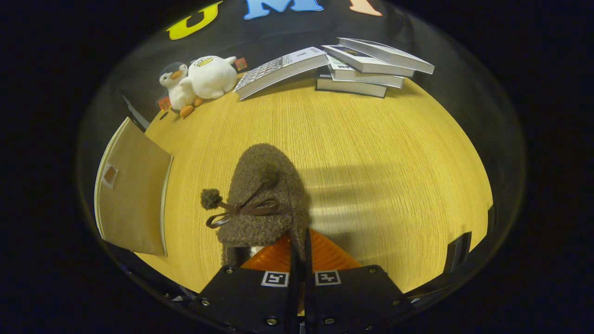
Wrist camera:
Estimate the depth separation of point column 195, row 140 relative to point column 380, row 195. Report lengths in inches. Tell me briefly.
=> Looks like 4.0 inches.
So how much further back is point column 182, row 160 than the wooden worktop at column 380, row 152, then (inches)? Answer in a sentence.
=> It's 2.2 inches deeper.
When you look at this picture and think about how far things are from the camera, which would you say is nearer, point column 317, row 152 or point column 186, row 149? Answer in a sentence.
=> That's point column 317, row 152.
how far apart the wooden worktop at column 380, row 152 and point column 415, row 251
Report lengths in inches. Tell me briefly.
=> Straight line: 7.6 inches.
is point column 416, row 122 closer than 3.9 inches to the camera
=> No
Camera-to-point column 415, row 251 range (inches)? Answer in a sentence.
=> It's roughly 5.8 inches from the lens.
